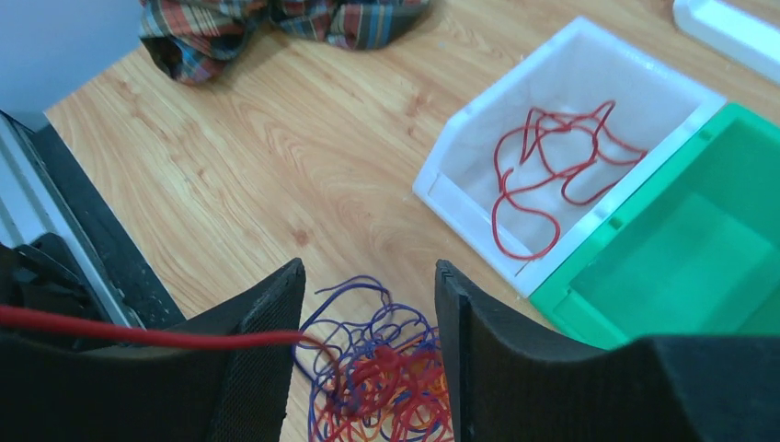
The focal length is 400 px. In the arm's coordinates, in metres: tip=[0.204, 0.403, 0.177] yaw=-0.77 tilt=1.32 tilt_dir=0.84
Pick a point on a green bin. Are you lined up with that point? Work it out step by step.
Green bin: at (698, 249)
Going straight down, the gripper lands at: (405, 339)
Error right in the image ~ 0.224 m
Error up in the image ~ 0.063 m
Image right, in the arm's axes = (cos(yaw), sin(yaw)) = (cos(-0.77), sin(-0.77)) = (0.718, -0.696)
Image up, in the arm's axes = (-sin(yaw), cos(yaw)) = (0.696, 0.718)
Move = error right * image right + error up * image up = 0.224 * (0.718, -0.696) + 0.063 * (0.696, 0.718) = (0.205, -0.111) m
Goal = tip + move = (0.204, 0.403) + (0.205, -0.111) = (0.409, 0.292) m
Distance to move = sqrt(0.205**2 + (-0.111)**2) = 0.233 m
Lined up (within 0.02 m)? 0.233 >= 0.02, so no
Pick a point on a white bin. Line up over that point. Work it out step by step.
White bin: at (635, 101)
Going straight down, the gripper lands at: (405, 339)
Error right in the image ~ 0.182 m
Error up in the image ~ 0.164 m
Image right, in the arm's axes = (cos(yaw), sin(yaw)) = (cos(-0.77), sin(-0.77)) = (0.718, -0.696)
Image up, in the arm's axes = (-sin(yaw), cos(yaw)) = (0.696, 0.718)
Move = error right * image right + error up * image up = 0.182 * (0.718, -0.696) + 0.164 * (0.696, 0.718) = (0.245, -0.009) m
Goal = tip + move = (0.204, 0.403) + (0.245, -0.009) = (0.449, 0.394) m
Distance to move = sqrt(0.245**2 + (-0.009)**2) = 0.245 m
Already lined up (within 0.02 m)? 0.245 >= 0.02, so no
